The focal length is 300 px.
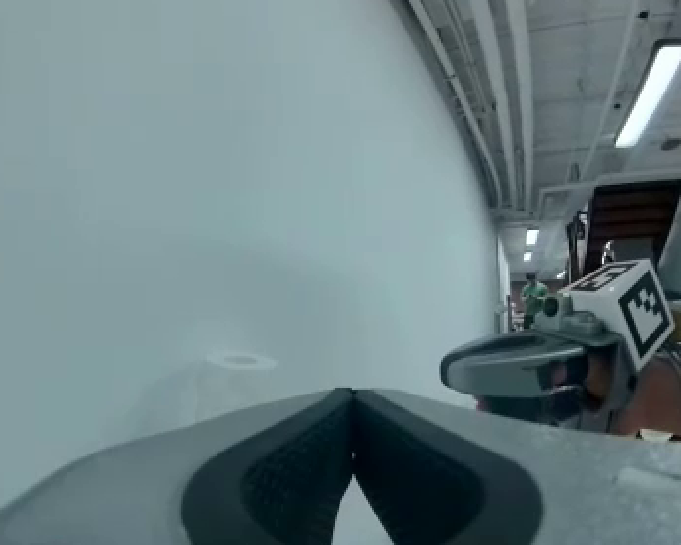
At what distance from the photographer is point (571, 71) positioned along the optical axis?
1.45 metres

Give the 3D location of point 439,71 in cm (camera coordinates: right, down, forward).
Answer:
(57.6, -116.6, 145.0)

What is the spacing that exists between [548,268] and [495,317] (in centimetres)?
280.1

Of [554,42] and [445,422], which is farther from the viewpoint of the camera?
[554,42]

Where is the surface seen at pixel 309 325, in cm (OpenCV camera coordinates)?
(-5.0, 8.8, 48.8)

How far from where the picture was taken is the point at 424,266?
1.01m

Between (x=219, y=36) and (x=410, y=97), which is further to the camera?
(x=410, y=97)

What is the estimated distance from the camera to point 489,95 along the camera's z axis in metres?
1.56

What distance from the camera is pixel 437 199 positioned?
121.4 cm

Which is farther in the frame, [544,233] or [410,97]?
[544,233]

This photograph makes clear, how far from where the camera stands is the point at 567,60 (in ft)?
4.49

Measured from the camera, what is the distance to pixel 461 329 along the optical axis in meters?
1.56

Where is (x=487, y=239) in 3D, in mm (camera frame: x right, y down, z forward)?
(1512, -331, 2843)

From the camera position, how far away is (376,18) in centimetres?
77.7

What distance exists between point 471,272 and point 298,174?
1.72 m

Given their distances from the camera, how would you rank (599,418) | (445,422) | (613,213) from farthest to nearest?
(613,213) > (599,418) > (445,422)

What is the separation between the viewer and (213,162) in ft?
1.10

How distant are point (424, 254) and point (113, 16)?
0.99 meters

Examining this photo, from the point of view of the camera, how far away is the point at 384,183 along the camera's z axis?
29.92 inches

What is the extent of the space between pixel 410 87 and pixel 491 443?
1.22 metres

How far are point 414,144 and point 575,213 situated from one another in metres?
4.02

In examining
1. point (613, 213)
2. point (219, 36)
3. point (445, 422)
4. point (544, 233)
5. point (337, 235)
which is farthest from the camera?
point (544, 233)

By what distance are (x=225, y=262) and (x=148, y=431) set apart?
0.679 feet
